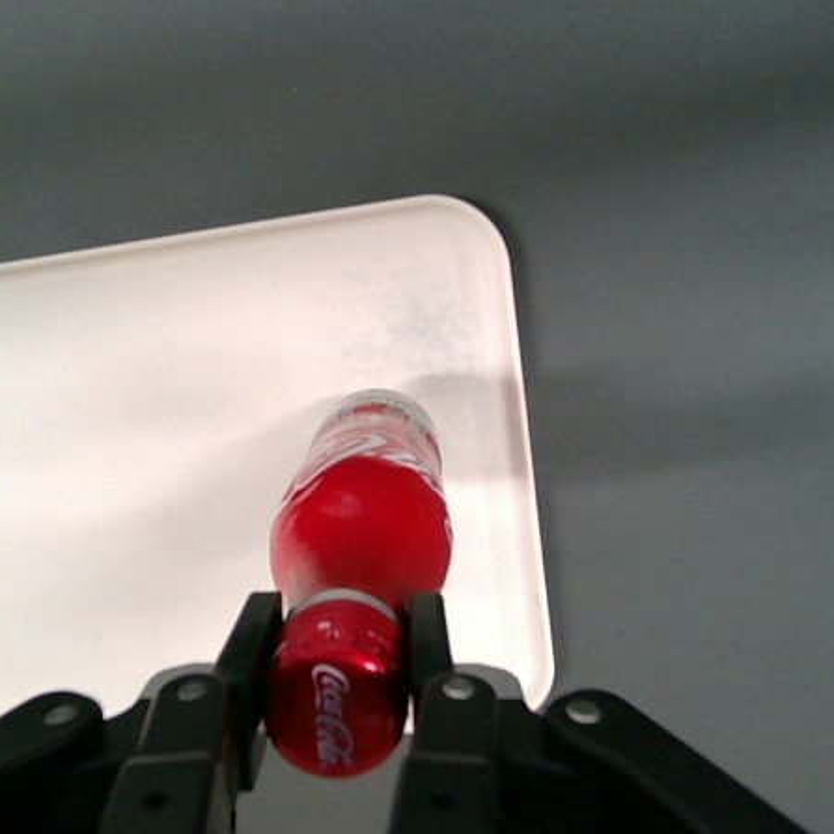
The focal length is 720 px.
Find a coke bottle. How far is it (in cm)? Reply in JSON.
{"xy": [357, 519], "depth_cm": 18.0}
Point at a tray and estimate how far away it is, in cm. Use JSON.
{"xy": [55, 443], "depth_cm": 36.0}
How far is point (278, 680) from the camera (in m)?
0.127
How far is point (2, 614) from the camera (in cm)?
38.7
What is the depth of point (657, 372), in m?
0.326
